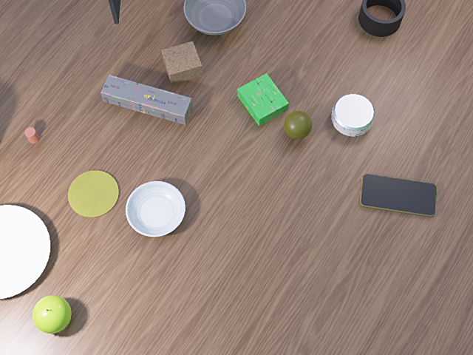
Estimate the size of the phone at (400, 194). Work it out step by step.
True span ≈ 14.5 cm
Edges: (360, 189), (435, 200)
Apparent span = √((435 − 360)² + (200 − 189)²) = 76 px
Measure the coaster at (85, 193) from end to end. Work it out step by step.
True span ≈ 9.8 cm
Edges: (68, 193), (118, 193)
Apparent span = 118 − 68 = 50 px
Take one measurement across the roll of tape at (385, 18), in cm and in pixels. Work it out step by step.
True span ≈ 9.3 cm
Edges: (358, 18), (402, 18)
Apparent span = 402 − 358 = 44 px
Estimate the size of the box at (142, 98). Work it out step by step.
True span ≈ 18.6 cm
Edges: (103, 87), (190, 112)
Apparent span = √((190 − 103)² + (112 − 87)²) = 91 px
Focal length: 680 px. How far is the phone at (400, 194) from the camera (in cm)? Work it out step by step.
Distance from the camera = focal length × true span ÷ apparent span = 680 × 14.5 ÷ 76 = 129.7 cm
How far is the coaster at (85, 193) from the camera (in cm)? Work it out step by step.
Distance from the camera = focal length × true span ÷ apparent span = 680 × 9.8 ÷ 50 = 133.3 cm
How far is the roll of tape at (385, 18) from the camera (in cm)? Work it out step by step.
Distance from the camera = focal length × true span ÷ apparent span = 680 × 9.3 ÷ 44 = 143.7 cm
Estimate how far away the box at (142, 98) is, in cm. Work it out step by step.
Distance from the camera = focal length × true span ÷ apparent span = 680 × 18.6 ÷ 91 = 139.0 cm
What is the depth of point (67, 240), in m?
1.29
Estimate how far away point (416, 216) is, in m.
1.31
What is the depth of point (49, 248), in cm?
126.0
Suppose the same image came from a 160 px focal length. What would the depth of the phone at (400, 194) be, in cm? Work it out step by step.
Distance from the camera = focal length × true span ÷ apparent span = 160 × 14.5 ÷ 76 = 30.5 cm
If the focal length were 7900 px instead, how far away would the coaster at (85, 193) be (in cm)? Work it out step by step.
Distance from the camera = focal length × true span ÷ apparent span = 7900 × 9.8 ÷ 50 = 1548.4 cm
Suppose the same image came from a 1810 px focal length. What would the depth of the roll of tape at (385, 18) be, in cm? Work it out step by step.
Distance from the camera = focal length × true span ÷ apparent span = 1810 × 9.3 ÷ 44 = 382.6 cm
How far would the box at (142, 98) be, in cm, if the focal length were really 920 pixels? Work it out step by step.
Distance from the camera = focal length × true span ÷ apparent span = 920 × 18.6 ÷ 91 = 188.0 cm
